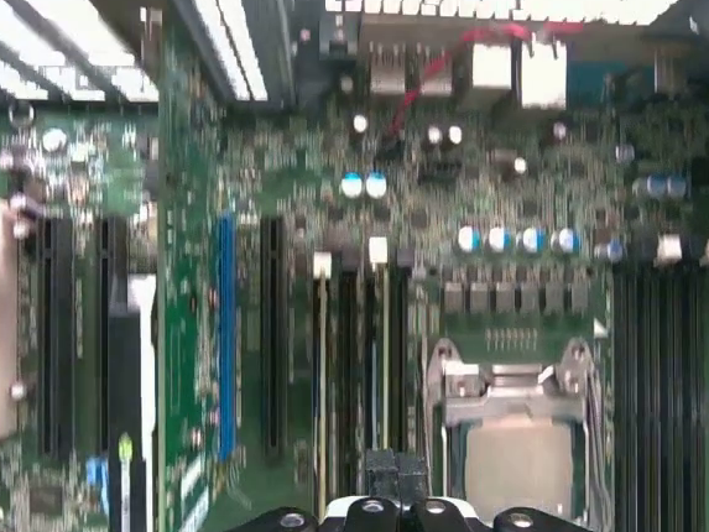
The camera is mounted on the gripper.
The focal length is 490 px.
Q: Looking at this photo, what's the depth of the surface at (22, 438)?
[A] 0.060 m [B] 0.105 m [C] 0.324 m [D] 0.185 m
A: [D]
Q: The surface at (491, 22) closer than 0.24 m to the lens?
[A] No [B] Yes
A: [B]
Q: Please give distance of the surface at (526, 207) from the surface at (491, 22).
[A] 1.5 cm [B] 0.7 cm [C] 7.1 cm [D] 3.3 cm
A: [C]
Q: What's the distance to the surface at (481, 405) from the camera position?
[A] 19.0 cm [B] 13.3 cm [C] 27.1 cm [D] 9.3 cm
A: [A]
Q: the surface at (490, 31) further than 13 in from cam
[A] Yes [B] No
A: [B]
